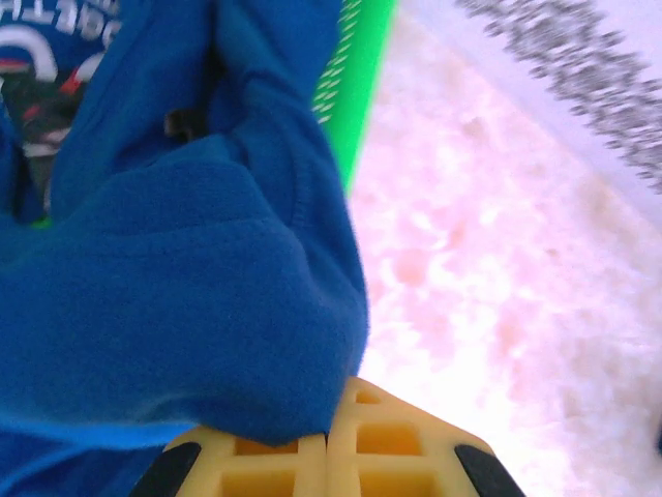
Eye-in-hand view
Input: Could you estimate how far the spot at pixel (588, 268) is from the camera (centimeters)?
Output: 44.3 cm
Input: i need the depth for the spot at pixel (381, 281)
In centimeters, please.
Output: 33.5 cm
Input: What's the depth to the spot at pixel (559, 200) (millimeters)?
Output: 424 mm
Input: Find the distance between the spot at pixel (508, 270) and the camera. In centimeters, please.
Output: 39.4 cm
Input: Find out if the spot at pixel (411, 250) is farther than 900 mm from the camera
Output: no
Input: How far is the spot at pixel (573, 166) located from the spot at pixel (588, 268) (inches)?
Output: 4.5 in
